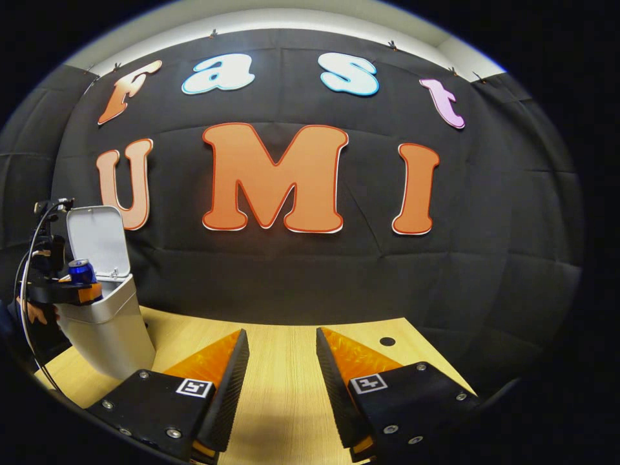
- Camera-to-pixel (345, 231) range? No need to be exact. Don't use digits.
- fifty-nine centimetres
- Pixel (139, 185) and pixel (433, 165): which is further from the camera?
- pixel (433, 165)
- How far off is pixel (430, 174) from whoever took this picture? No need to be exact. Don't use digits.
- fifty-seven centimetres
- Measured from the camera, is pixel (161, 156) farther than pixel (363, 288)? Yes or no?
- no
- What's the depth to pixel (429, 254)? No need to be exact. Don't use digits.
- sixty-six centimetres
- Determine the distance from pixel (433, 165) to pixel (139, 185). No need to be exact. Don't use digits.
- ninety-four centimetres
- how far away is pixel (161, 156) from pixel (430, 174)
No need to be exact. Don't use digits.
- eighty-four centimetres
